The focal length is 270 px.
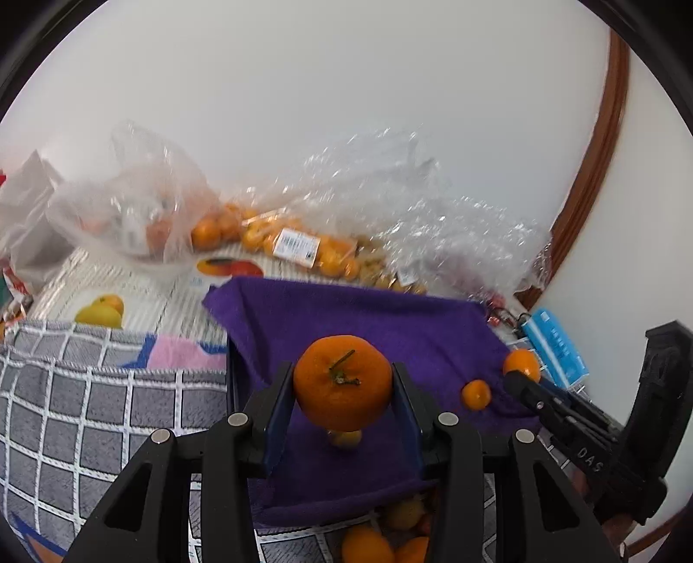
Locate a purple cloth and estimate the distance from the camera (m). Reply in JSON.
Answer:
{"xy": [390, 320], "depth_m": 0.316}

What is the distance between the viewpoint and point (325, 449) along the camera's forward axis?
17.3cm

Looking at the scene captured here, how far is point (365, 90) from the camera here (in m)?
0.30

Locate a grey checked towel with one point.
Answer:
[87, 411]

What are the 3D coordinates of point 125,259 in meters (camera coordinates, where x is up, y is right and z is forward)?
(0.050, -0.261, 0.239)

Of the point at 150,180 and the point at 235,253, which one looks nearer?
the point at 150,180

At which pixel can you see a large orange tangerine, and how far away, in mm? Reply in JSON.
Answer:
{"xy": [341, 381], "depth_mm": 95}

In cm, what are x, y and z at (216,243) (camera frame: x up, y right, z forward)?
(7.6, -16.6, 31.7)

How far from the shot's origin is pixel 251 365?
180mm

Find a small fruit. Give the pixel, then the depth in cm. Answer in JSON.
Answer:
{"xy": [345, 438], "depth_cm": 16.8}

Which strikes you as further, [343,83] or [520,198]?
[520,198]

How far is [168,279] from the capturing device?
24.6cm

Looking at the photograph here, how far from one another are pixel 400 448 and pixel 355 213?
0.30 metres

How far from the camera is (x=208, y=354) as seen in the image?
7.94 inches

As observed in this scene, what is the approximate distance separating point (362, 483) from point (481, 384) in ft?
0.53

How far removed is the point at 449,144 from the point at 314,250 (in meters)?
0.30

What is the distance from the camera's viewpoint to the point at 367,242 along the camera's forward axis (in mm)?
384

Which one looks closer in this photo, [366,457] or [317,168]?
[366,457]

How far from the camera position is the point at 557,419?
0.391ft

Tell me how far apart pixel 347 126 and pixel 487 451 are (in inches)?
16.05

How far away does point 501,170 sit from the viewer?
16.42 inches
